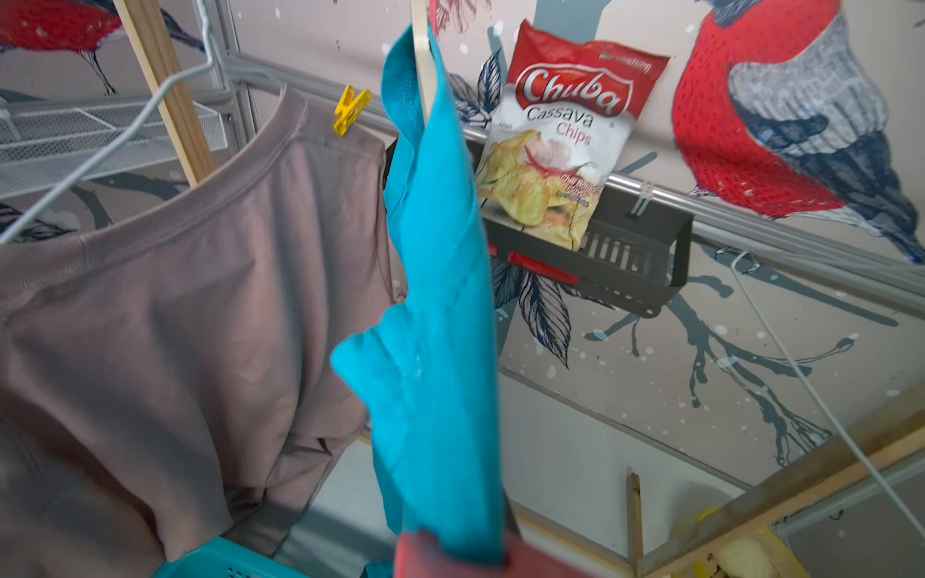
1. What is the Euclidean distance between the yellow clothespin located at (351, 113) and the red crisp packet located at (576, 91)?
Looks like 261 mm.
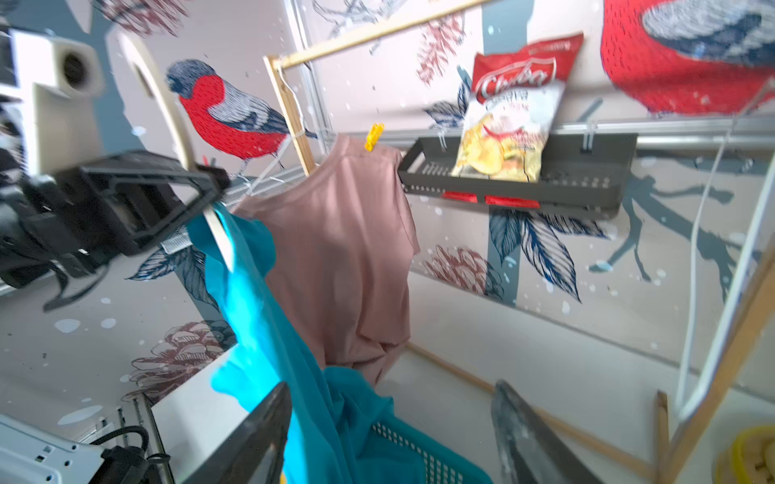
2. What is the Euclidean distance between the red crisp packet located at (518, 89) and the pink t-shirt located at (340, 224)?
Looks like 390 mm.
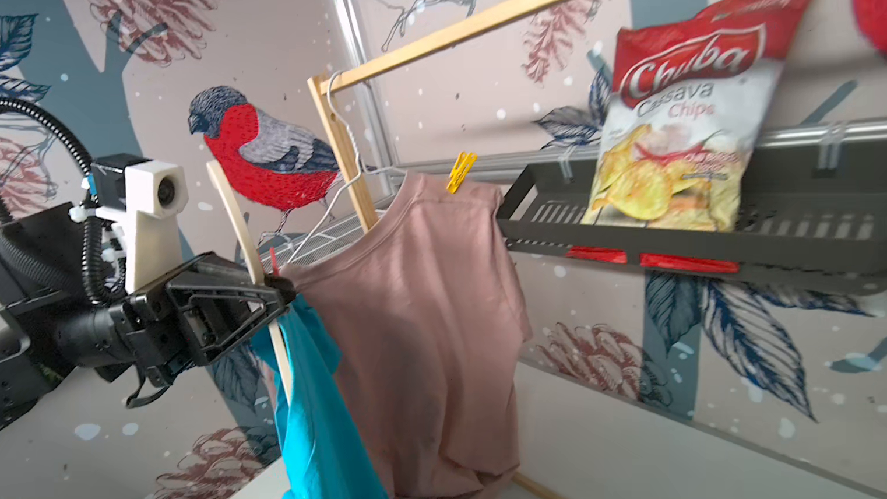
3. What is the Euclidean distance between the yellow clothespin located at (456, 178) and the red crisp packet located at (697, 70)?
Looks like 278 mm.
